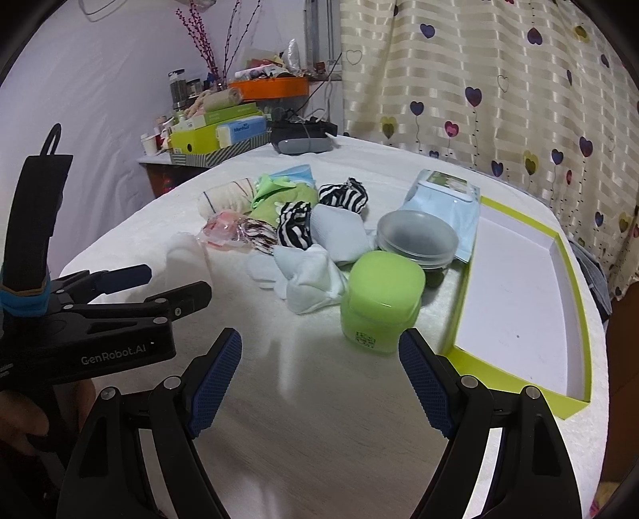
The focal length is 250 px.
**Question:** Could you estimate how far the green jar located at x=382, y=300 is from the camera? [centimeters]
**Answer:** 13.8

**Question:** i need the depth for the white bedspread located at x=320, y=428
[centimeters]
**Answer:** 13.3

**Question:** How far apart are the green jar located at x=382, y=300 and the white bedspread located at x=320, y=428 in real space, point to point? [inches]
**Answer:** 3.6

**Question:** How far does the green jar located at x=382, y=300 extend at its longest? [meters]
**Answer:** 0.067

